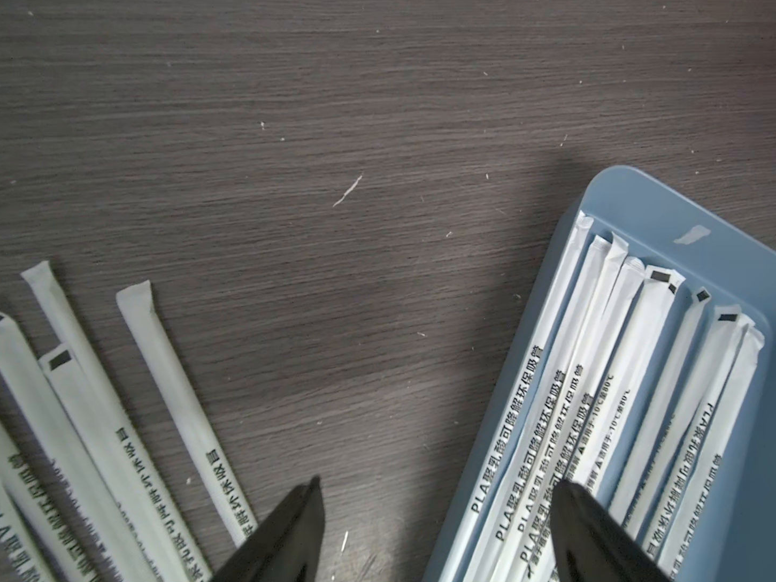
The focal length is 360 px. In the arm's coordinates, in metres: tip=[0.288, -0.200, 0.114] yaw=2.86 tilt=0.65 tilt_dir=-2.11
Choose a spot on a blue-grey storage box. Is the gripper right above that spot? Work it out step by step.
Blue-grey storage box: at (747, 575)
Spot straight below the gripper: (392, 438)
Error right in the image ≈ 0.200 m
Error up in the image ≈ -0.074 m
Image right, in the arm's axes = (cos(yaw), sin(yaw)) = (cos(2.86), sin(2.86)) = (-0.961, 0.278)
Image up, in the arm's axes = (-sin(yaw), cos(yaw)) = (-0.278, -0.961)
Move = error right * image right + error up * image up = 0.200 * (-0.961, 0.278) + (-0.074) * (-0.278, -0.961) = (-0.172, 0.127) m
Goal = tip + move = (0.288, -0.200) + (-0.172, 0.127) = (0.116, -0.073) m
Distance to move = sqrt((-0.172)^2 + 0.127^2) = 0.214 m
Lined up (within 0.02 m)? 0.214 >= 0.02, so no
